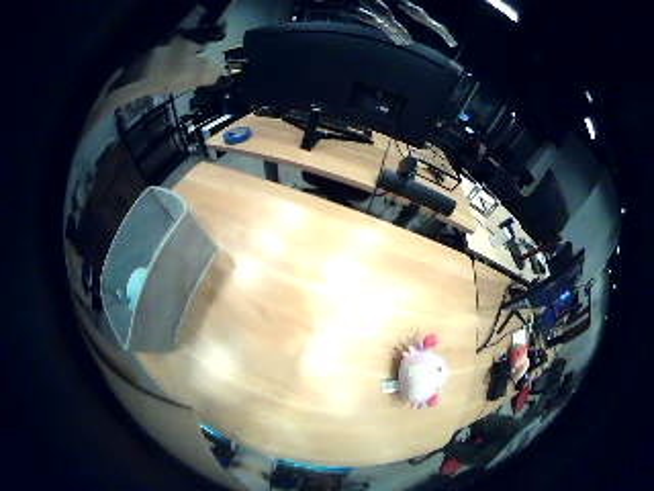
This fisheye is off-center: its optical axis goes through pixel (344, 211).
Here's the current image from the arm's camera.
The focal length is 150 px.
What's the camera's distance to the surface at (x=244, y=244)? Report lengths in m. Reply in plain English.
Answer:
The surface at (x=244, y=244) is at a depth of 0.357 m.
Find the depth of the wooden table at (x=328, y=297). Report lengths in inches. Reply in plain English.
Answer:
The distance from the camera to the wooden table at (x=328, y=297) is 13.1 in.
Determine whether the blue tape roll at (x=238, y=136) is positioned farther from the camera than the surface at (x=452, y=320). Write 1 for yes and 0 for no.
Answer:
1
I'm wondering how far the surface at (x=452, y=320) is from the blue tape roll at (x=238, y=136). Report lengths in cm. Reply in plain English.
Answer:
Measured in 3D, the distance from the blue tape roll at (x=238, y=136) to the surface at (x=452, y=320) is 97.7 cm.
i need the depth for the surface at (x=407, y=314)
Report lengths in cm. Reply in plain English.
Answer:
Seen from the camera, the surface at (x=407, y=314) lies at a depth of 34.3 cm.
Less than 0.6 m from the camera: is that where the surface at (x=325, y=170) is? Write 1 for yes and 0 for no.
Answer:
1
